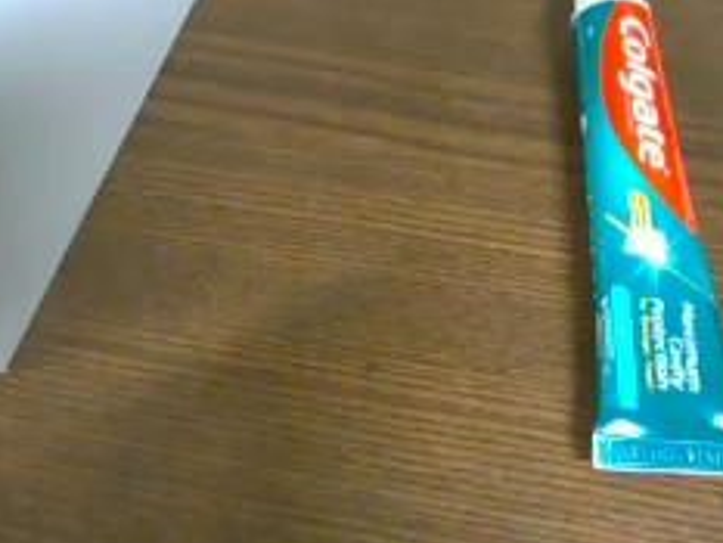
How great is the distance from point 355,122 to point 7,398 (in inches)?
4.39

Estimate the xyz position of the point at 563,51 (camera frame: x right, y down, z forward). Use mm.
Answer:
(57, -63, 284)

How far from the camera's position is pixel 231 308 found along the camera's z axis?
9.43 inches

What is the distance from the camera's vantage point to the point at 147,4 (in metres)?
0.256

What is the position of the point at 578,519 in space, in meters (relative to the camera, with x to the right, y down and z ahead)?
(0.044, 0.050, 0.214)

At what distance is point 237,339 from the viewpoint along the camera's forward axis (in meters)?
0.235

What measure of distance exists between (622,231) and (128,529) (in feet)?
0.413

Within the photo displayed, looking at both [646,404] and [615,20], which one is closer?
[646,404]

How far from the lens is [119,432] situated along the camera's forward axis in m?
0.223

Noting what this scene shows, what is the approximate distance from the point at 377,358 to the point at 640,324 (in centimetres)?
5.9

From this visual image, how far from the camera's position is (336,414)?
226 mm

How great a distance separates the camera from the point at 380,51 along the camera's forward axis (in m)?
0.283

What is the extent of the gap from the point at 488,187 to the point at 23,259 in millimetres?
115

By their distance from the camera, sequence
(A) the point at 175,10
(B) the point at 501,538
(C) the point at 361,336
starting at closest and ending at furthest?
(B) the point at 501,538 → (C) the point at 361,336 → (A) the point at 175,10

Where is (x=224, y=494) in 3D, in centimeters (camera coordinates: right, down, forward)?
(-2.9, 4.6, 21.6)

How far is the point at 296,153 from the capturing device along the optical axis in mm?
264

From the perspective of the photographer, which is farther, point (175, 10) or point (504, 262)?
point (175, 10)

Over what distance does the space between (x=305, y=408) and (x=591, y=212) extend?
82 millimetres

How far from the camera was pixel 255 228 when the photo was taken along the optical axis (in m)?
0.251

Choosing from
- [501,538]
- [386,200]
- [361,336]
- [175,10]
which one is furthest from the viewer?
[175,10]

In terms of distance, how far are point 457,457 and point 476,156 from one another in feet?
0.269

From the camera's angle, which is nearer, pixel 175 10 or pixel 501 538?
pixel 501 538

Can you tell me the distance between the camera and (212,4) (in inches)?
11.55
